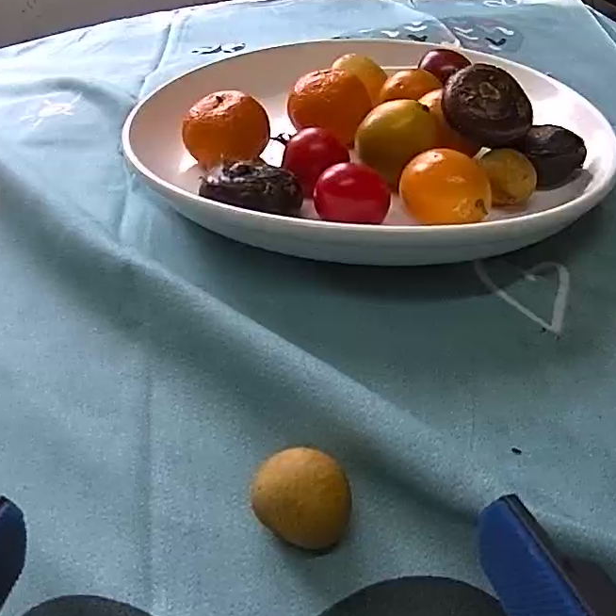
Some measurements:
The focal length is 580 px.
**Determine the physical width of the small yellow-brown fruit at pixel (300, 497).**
1.1 inches.

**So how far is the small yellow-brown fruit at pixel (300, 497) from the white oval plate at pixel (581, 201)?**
6.1 inches.

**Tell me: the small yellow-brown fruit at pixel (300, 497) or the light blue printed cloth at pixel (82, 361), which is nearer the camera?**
The small yellow-brown fruit.

